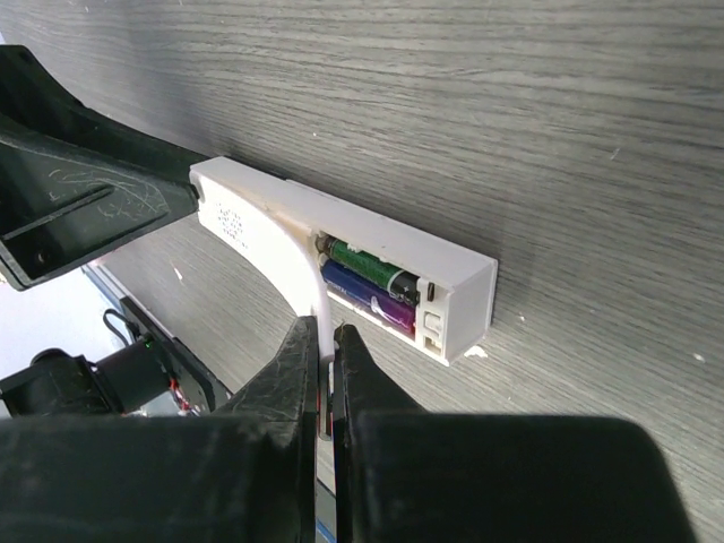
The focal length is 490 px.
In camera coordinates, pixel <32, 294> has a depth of 68.9 cm.
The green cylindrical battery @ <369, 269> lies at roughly 15.3 cm from the camera.
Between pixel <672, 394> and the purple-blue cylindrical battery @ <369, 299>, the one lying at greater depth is the purple-blue cylindrical battery @ <369, 299>.
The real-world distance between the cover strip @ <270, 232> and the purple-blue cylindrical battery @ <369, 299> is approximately 4.6 cm.
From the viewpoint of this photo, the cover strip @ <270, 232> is 17.4 cm away.
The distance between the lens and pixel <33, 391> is 42.3 cm.
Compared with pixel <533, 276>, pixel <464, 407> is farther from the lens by 4.8 cm.
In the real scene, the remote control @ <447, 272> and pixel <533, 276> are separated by 2.5 cm, point to point.
